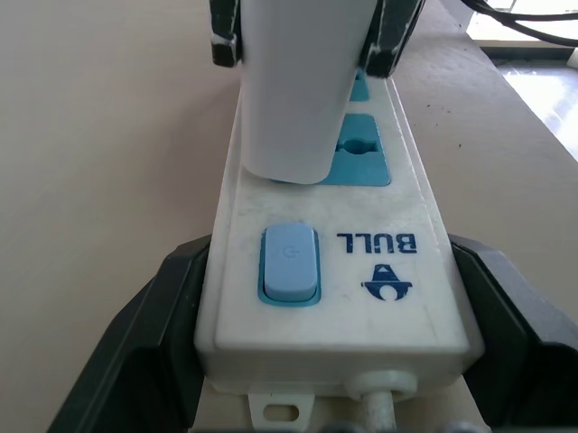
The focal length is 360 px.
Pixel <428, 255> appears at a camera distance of 82 mm.
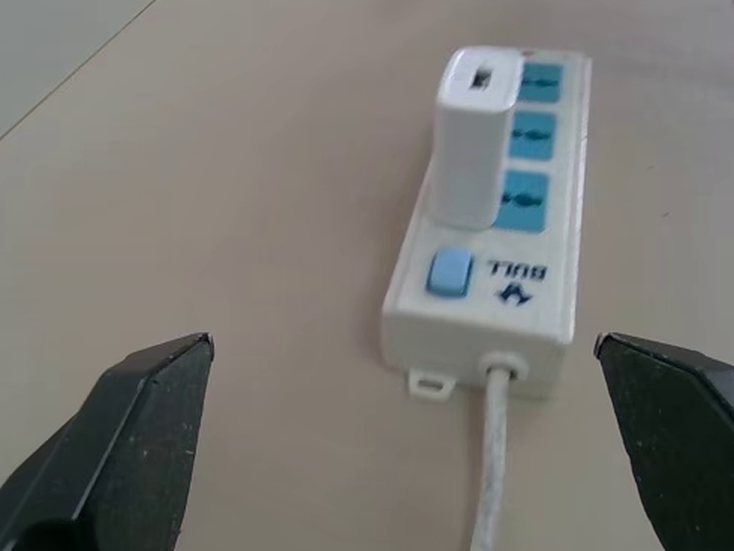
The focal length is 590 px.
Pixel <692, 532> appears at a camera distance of 74 mm.
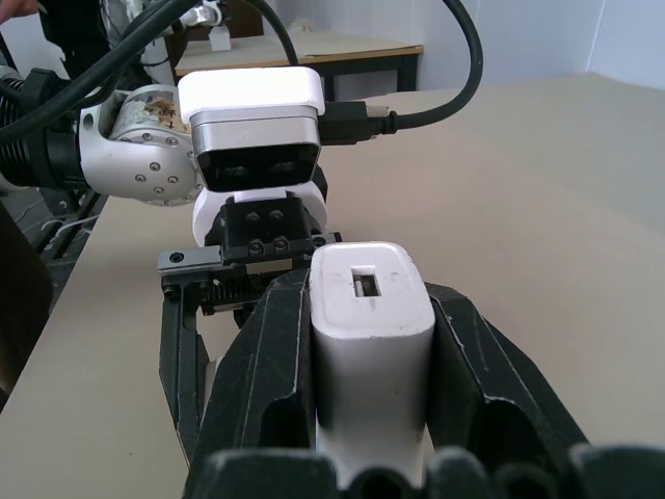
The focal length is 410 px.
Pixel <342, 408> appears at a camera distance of 75 mm.
